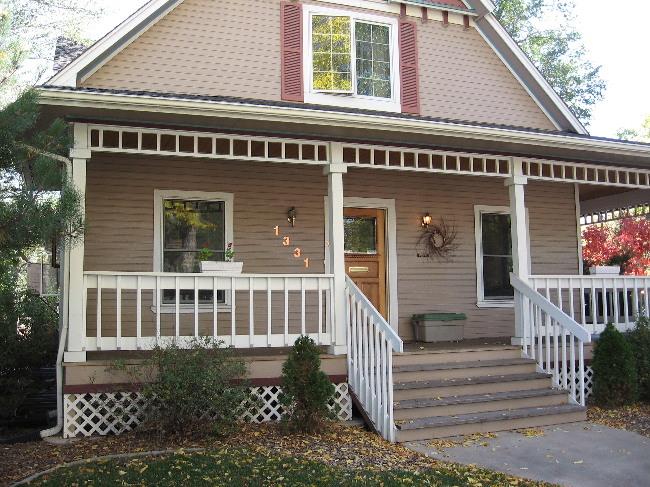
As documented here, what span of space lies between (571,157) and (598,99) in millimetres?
15702

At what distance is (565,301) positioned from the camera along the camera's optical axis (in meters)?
10.0

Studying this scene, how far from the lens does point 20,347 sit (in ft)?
24.0

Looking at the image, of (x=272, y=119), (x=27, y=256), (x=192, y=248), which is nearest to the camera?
(x=27, y=256)

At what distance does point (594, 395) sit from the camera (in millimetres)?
7344

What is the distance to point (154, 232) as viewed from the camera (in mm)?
7801

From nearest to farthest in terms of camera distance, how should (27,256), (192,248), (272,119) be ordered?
(27,256) < (272,119) < (192,248)

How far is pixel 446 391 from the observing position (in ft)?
21.5

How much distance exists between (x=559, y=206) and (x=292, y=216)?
5.09 m

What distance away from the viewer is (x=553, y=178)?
26.7 ft

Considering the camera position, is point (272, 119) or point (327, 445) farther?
point (272, 119)

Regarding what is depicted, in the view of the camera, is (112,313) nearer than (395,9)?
Yes

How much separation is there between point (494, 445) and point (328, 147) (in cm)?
386

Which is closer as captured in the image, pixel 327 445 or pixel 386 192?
pixel 327 445

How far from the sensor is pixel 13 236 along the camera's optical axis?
4004 millimetres

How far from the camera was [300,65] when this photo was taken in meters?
8.52

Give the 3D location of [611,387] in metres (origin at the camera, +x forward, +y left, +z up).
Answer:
(7.21, -3.64, -1.83)

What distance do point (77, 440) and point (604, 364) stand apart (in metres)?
6.26

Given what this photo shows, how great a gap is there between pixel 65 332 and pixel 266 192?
3.43m

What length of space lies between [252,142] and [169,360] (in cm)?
300

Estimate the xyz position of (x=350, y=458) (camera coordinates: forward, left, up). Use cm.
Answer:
(512, -23, -194)

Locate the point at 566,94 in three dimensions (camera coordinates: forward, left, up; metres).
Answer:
(21.67, -9.22, 5.69)

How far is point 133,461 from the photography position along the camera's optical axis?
497 cm
